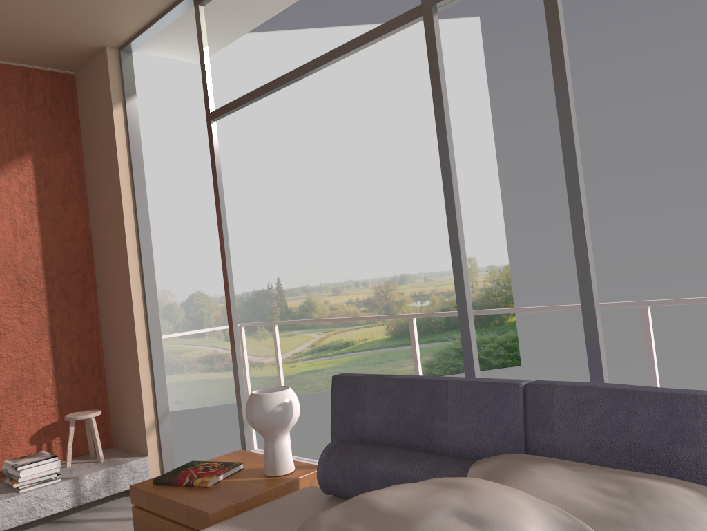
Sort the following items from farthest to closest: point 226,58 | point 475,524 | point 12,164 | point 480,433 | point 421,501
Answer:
1. point 226,58
2. point 12,164
3. point 480,433
4. point 421,501
5. point 475,524

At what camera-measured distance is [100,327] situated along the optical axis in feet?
15.3

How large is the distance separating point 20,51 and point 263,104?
57.8ft

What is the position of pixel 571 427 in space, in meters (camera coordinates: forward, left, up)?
(1.68, -0.60, -0.45)

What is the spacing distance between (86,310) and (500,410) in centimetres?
370

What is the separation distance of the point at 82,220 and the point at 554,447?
4.04 m

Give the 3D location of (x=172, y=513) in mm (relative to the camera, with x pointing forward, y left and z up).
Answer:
(2325, 686, -940)

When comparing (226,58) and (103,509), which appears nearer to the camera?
(103,509)

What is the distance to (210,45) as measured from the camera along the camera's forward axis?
14.8ft

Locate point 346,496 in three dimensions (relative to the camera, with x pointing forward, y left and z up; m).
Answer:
(2.05, 0.02, -0.77)

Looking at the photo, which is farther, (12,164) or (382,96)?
(382,96)

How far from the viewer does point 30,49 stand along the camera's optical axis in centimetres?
424

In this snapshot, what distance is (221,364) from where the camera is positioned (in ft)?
68.5

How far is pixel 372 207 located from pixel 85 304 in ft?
56.9

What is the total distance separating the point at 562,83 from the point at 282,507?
1759 millimetres

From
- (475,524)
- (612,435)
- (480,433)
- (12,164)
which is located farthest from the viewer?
(12,164)

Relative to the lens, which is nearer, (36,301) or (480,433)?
(480,433)

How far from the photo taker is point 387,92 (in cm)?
2179

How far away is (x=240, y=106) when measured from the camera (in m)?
3.47

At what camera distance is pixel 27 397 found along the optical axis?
4276mm

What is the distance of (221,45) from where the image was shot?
4549mm

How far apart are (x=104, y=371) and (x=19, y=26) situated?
8.06 feet

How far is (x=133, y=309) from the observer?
4273 millimetres
